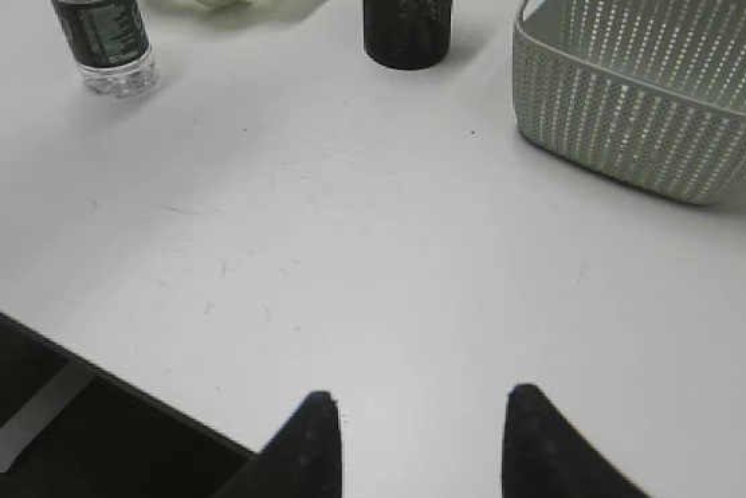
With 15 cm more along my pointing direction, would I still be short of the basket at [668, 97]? yes
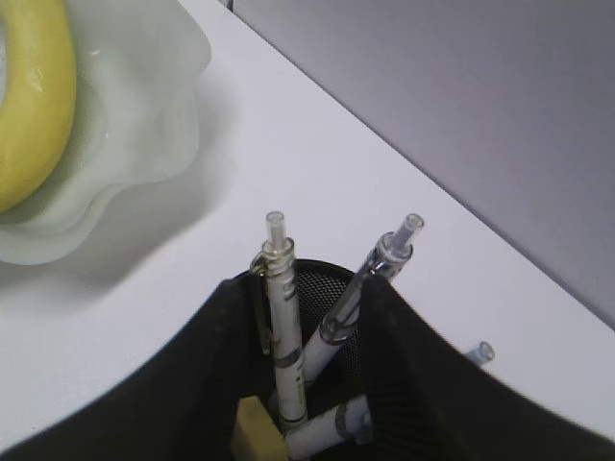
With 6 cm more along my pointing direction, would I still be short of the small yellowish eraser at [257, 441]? no
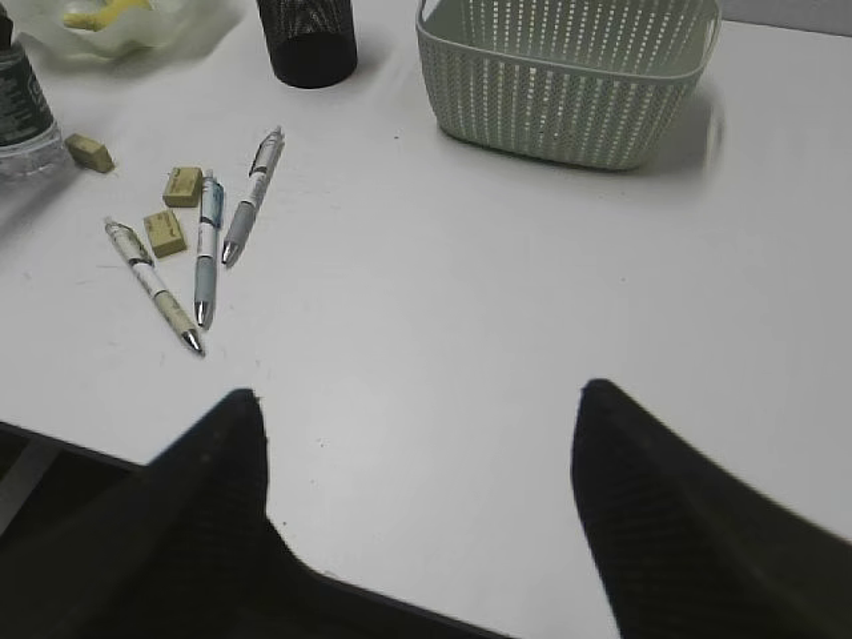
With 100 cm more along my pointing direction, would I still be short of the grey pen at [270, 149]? no
